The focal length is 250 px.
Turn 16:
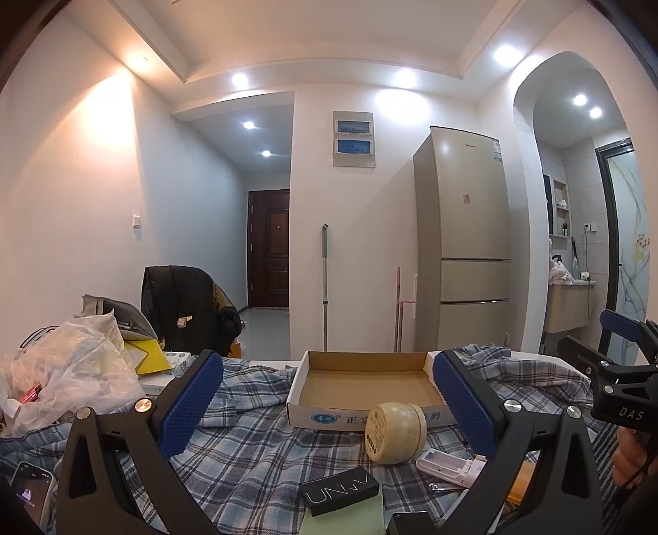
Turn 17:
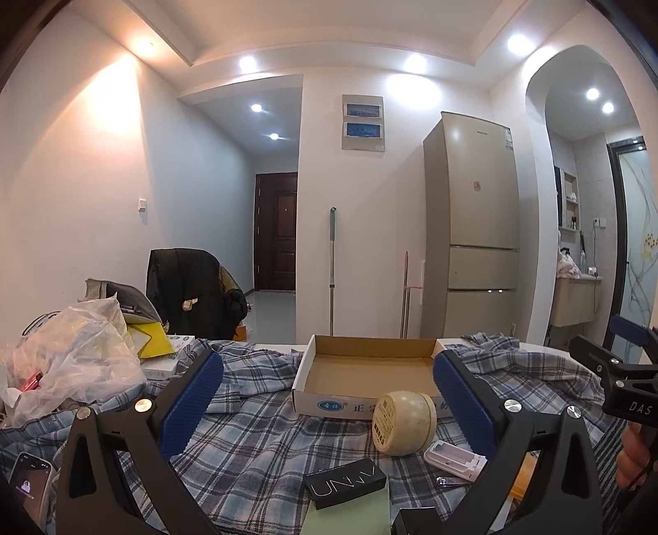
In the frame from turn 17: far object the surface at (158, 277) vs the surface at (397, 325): surface at (397, 325)
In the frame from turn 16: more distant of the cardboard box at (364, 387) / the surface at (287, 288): surface at (287, 288)
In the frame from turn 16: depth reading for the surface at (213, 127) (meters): 2.34
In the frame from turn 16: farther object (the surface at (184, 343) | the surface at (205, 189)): surface at (205, 189)
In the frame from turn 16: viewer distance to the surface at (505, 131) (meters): 1.40
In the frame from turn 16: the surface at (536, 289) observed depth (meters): 1.37
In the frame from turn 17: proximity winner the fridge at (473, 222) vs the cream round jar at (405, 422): cream round jar
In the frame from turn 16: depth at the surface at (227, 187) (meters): 3.45
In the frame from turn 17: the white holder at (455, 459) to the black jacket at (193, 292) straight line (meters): 1.50
